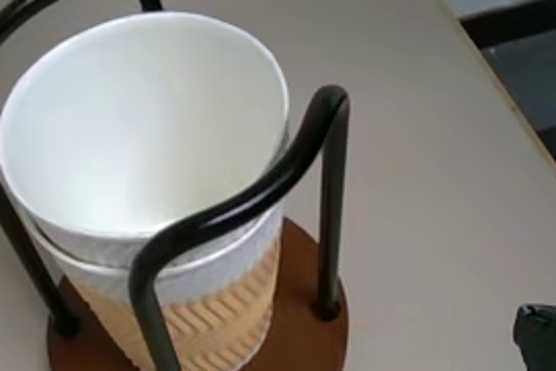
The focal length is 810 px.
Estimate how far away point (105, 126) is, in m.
0.21
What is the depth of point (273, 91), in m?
0.19
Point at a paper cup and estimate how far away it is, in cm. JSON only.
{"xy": [146, 119], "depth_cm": 21.5}
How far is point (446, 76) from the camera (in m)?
0.33
